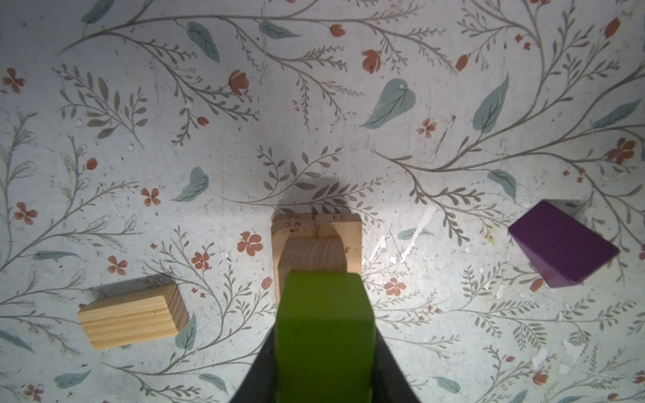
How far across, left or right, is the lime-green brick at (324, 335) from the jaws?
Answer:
Right 0.1 centimetres
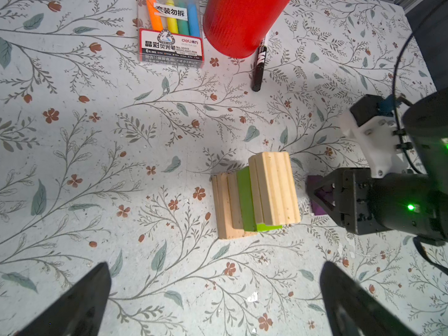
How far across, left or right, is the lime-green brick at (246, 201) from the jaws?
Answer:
Right 3.4 centimetres
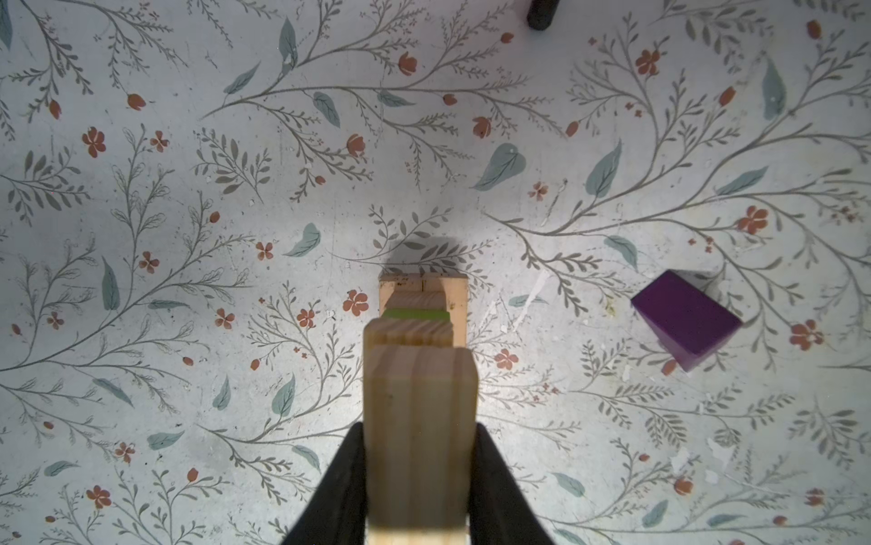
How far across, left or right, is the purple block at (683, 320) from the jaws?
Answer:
Right 15.0 centimetres
